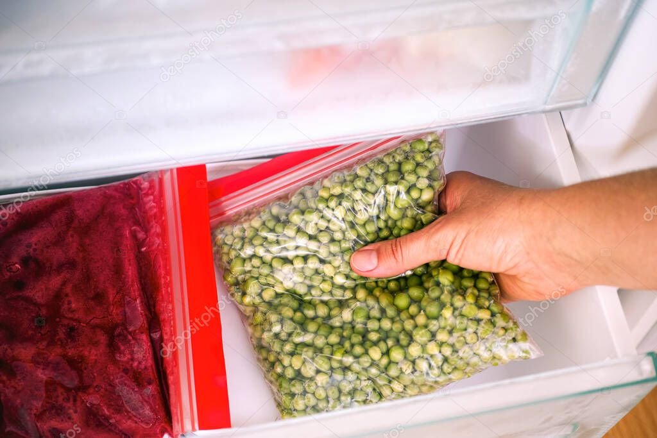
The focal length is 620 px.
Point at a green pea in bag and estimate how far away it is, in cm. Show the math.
Position in the image: (344, 306)
Endpoints: (247, 188), (465, 377)
Apparent size = sqrt((465 - 247)**2 + (377 - 188)**2) = 289 px
Physical size ~ 17.9 cm
Distance = focal length * physical size / apparent size = 620 * 17.9 / 289 = 38.4 cm
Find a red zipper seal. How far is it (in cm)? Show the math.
Position in the image: (203, 301)
Endpoints: (189, 167), (213, 427)
Apparent size = sqrt((213 - 189)**2 + (427 - 167)**2) = 261 px
Physical size ~ 16.1 cm
Distance = focal length * physical size / apparent size = 620 * 16.1 / 261 = 38.2 cm
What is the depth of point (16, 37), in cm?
26.0
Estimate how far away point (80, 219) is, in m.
0.37
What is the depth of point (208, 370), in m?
0.37
